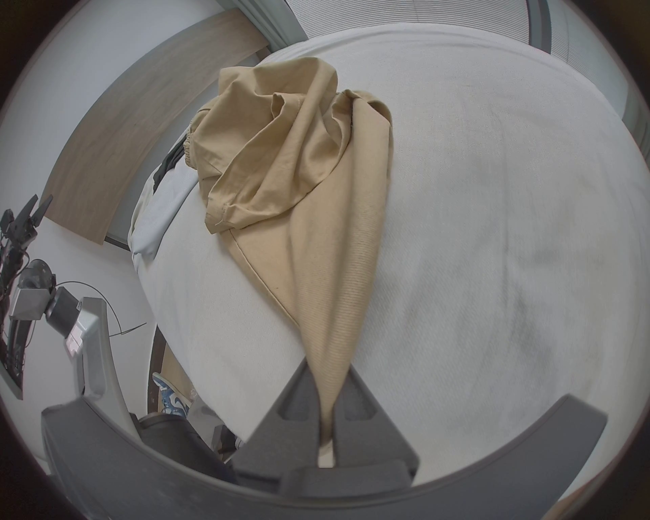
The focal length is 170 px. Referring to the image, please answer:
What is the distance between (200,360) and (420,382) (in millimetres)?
195

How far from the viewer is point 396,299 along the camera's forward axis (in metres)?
0.10

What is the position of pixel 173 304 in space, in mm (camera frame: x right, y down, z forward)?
(-203, 59, 187)

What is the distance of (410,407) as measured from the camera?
7.5 cm

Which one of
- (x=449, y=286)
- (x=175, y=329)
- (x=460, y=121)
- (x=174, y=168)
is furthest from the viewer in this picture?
(x=174, y=168)

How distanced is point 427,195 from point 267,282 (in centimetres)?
13.0

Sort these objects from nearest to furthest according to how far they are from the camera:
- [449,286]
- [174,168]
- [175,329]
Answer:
[449,286]
[175,329]
[174,168]

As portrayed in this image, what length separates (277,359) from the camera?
11.3cm

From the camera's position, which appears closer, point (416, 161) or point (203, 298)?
point (416, 161)

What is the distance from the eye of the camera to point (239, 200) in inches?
5.08

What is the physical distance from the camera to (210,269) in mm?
170

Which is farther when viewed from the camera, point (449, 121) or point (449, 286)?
point (449, 121)

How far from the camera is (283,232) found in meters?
0.13

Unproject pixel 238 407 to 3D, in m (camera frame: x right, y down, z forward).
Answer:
(-0.073, 0.125, 0.112)

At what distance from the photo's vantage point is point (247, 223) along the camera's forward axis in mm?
137

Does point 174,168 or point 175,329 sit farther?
point 174,168

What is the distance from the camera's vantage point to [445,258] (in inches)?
3.67

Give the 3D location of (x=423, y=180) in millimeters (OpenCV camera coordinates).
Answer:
(74, -60, 114)

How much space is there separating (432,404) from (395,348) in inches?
1.63

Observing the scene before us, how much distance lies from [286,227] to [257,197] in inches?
1.33

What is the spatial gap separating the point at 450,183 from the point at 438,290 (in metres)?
0.08

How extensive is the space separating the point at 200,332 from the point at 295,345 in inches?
4.58

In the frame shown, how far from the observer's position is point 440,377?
0.07 metres
